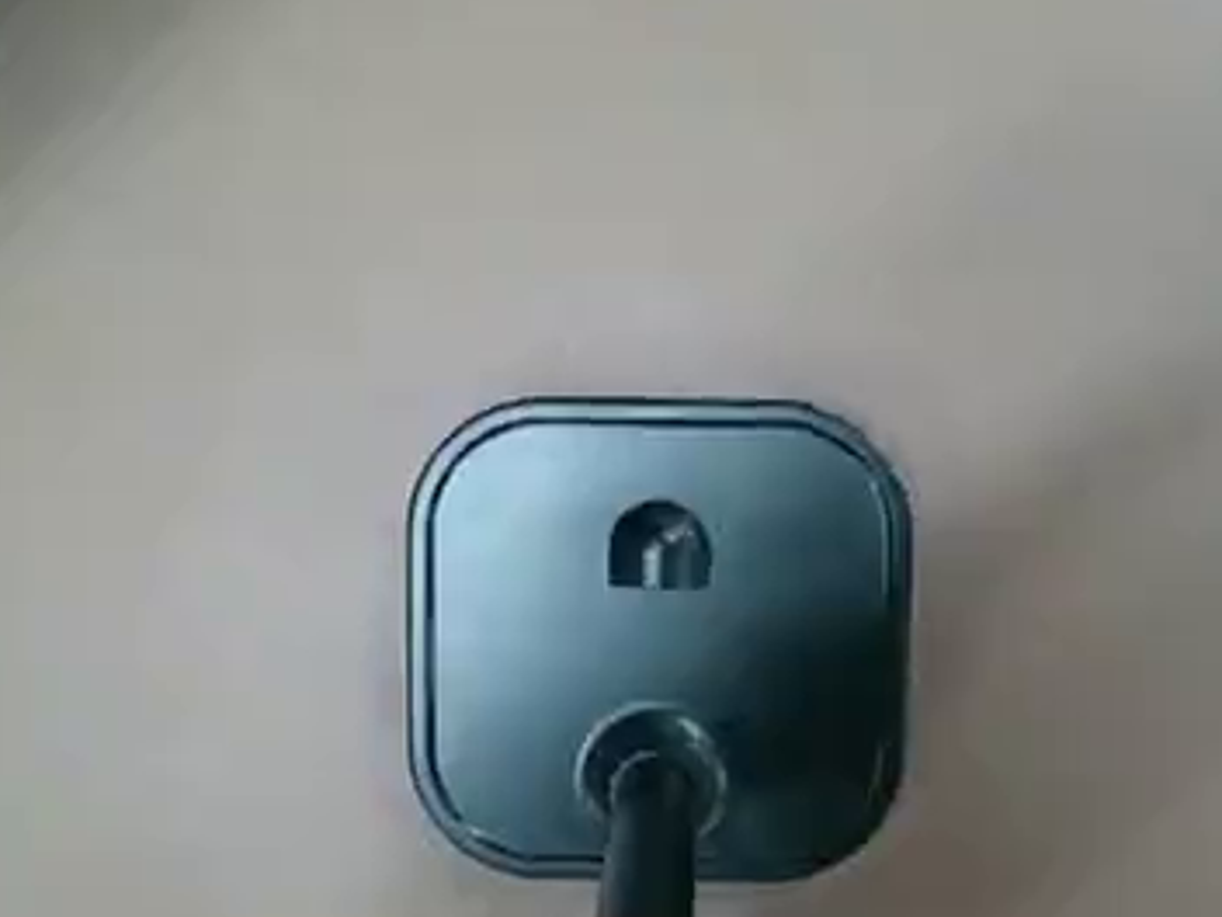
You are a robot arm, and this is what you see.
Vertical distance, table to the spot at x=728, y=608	0.018 meters
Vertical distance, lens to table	0.351 meters
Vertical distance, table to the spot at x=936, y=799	0.000 meters
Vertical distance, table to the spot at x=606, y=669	0.017 meters
